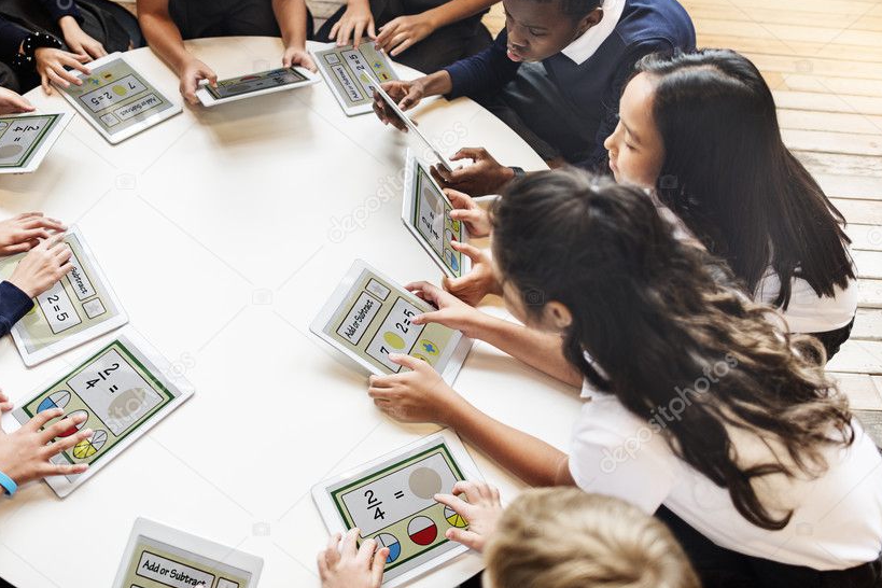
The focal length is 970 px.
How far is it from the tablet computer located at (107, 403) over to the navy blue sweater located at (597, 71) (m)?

Around 1.03 m.

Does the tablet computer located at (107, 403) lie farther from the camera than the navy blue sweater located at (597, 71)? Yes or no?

No.

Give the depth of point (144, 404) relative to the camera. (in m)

It's 1.25 m away.

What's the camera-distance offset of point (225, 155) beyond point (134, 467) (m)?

Just about 0.32 m.

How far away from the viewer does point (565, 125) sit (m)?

1.87 m.

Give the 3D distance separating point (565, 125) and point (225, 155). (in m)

0.71 m

